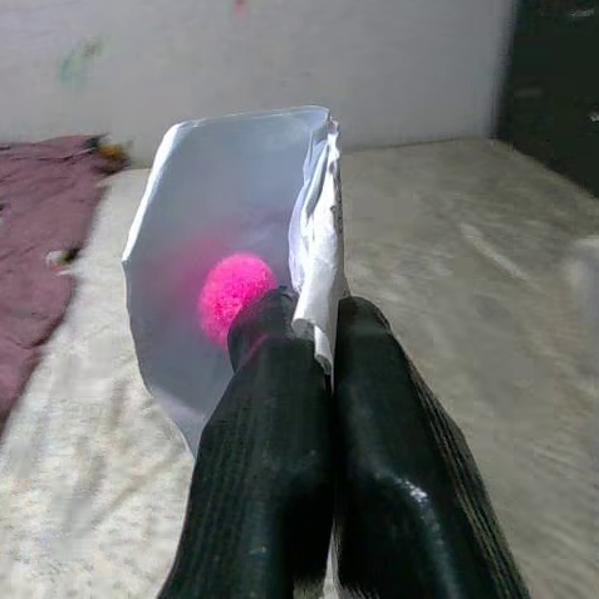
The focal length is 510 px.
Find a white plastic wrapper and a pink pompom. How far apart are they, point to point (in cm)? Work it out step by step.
White plastic wrapper: at (245, 183), depth: about 12.2 cm
Pink pompom: at (240, 278), depth: about 11.9 cm
Offset in the image plane: about 2.3 cm
Depth offset = 12.2 - 11.9 = 0.3 cm
Total distance = sqrt(offset in the image plane^2 + depth offset^2) = sqrt(2.3^2 + 0.3^2) = 2.3 cm
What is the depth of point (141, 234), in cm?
11.7
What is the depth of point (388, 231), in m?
1.023
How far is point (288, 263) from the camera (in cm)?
12.0
